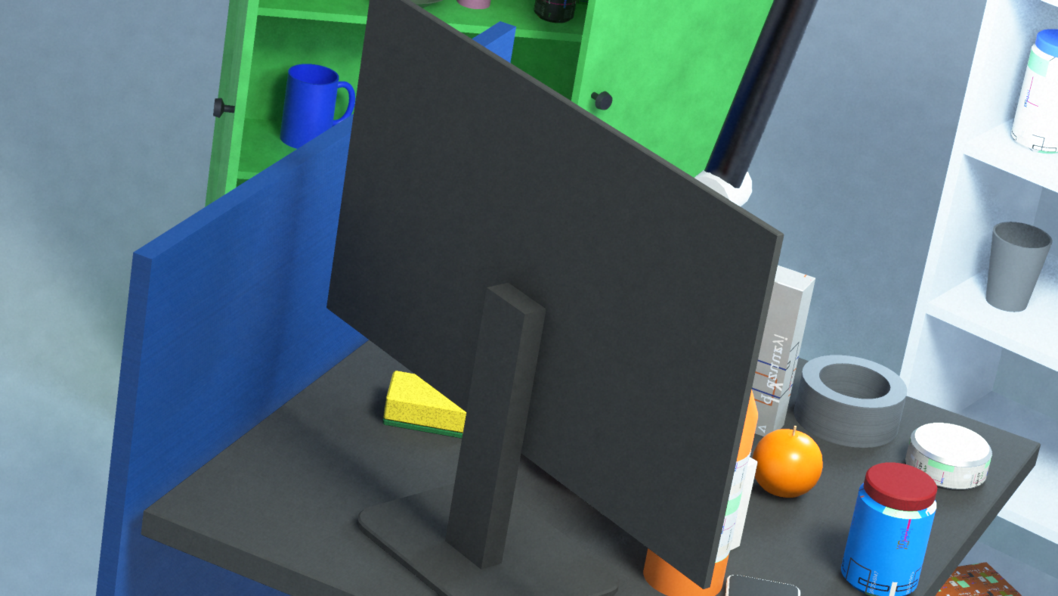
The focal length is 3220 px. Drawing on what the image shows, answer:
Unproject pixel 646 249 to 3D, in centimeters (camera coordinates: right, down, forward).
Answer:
(10.1, -4.1, 277.7)

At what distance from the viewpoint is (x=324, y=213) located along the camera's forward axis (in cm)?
322.2

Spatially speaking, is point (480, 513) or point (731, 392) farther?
point (480, 513)

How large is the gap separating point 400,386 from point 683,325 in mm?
557

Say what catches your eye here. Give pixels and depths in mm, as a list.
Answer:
- jar [889,530]: 3045 mm
- monitor [543,312]: 2896 mm

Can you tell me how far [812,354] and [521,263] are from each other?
7.780ft

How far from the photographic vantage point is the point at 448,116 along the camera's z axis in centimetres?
295.7

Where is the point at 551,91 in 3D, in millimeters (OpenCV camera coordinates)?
(20, -182, 2842)

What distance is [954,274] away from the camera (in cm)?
436.7

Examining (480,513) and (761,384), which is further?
(761,384)

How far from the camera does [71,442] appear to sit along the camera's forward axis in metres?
4.629

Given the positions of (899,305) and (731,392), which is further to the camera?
(899,305)

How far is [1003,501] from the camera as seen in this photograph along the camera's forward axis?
131.05 inches

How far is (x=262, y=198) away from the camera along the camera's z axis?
3.077 m

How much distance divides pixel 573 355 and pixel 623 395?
0.230 ft

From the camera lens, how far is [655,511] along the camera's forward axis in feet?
9.292

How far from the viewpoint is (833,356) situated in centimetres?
341.6

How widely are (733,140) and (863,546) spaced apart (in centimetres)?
49.1
